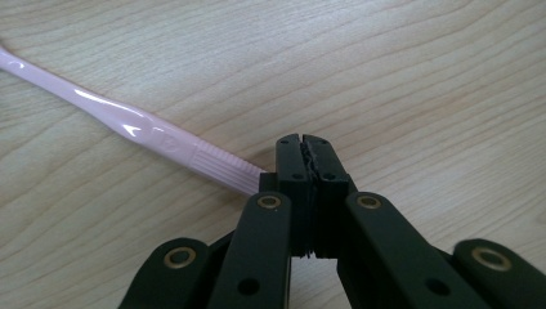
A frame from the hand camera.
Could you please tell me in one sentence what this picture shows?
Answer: The picture shows a black robotic gripper above a wood-grained surface, with a slender pale pink handle, possibly a toothbrush's, extending to the left.
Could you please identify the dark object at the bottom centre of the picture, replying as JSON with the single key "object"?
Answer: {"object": "robotic gripper"}
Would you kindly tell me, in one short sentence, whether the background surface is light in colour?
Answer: Yes, the surface is light in colour.
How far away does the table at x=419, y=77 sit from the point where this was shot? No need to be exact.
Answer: About 125 millimeters
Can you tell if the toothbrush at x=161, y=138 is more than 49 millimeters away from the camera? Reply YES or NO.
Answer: YES
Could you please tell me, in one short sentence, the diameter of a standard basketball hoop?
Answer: A standard basketball hoop is 18 inches (about 46 cm) in diameter.
